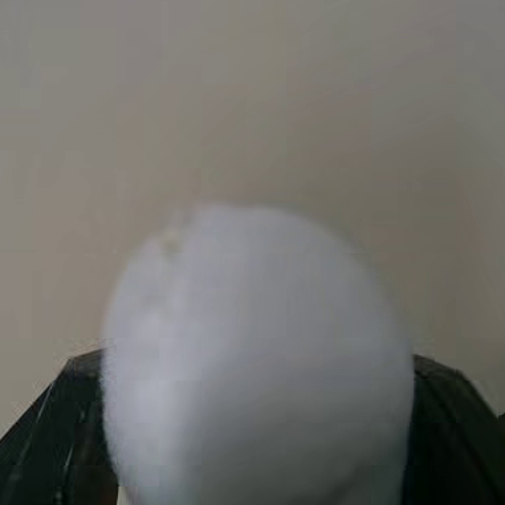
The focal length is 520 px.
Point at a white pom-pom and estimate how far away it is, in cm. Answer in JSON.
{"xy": [259, 369], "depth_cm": 6.1}
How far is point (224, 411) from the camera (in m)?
0.061
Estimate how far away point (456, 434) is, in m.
0.064
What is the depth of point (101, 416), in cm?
6.7
